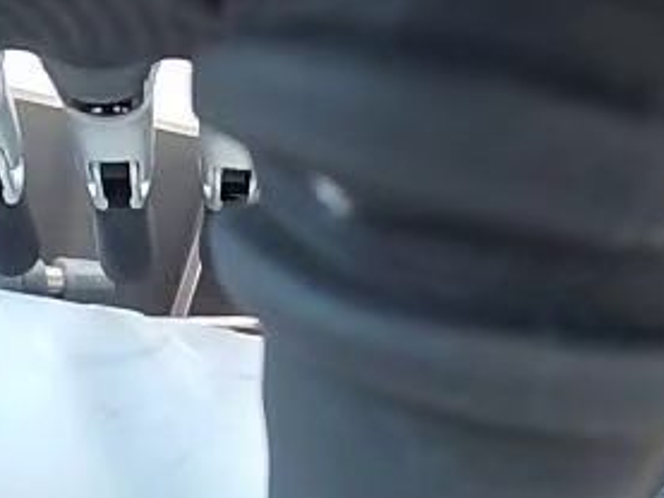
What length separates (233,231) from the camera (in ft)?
0.20

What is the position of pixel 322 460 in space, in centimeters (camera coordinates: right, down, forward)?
(-0.1, 1.9, 6.3)

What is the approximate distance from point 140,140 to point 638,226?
11.2 cm

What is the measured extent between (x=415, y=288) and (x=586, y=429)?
0.02 meters

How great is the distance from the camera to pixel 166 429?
0.13 m

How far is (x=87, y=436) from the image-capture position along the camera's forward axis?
0.398 ft

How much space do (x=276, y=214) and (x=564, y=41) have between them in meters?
0.02

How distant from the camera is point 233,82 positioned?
0.06 metres

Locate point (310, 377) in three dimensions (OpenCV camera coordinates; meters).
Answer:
(-0.002, 0.011, 0.061)

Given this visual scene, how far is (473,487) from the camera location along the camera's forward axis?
0.198 ft

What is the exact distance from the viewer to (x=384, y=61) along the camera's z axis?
0.05 meters

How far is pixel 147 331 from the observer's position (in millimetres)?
143

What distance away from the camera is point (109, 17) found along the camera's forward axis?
7.5cm

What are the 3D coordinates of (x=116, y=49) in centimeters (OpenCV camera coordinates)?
(-2.4, -2.2, 8.1)

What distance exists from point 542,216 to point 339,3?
20 mm

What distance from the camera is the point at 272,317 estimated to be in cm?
6.1

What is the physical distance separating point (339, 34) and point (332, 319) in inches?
0.81
